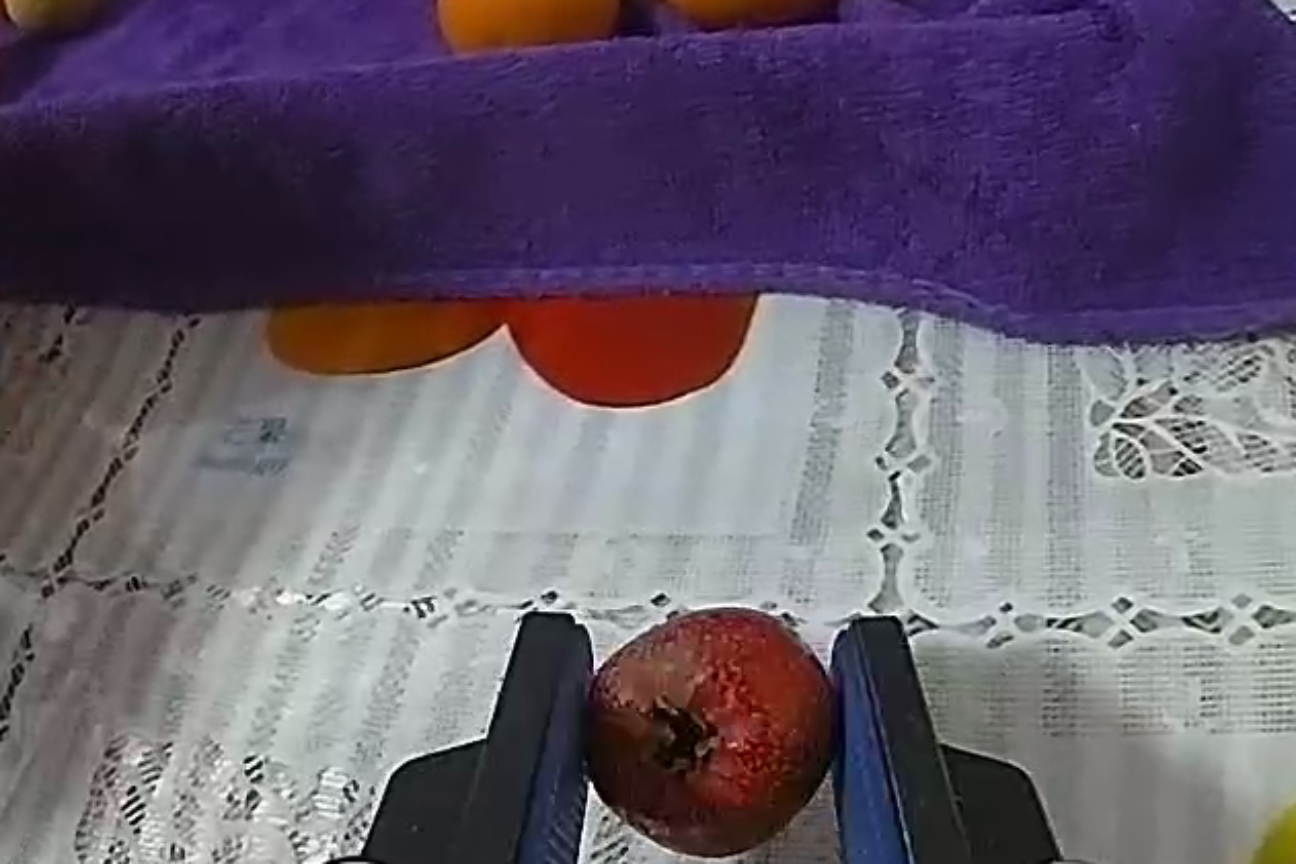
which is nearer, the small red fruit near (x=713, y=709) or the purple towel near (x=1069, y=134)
the small red fruit
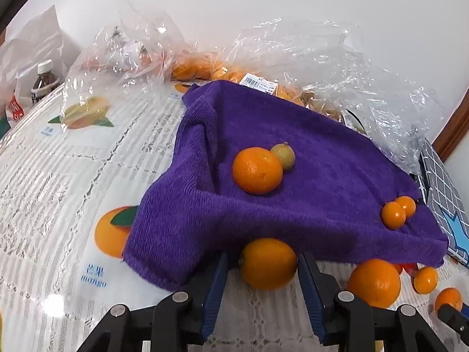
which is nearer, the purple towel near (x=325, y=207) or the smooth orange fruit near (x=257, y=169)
the smooth orange fruit
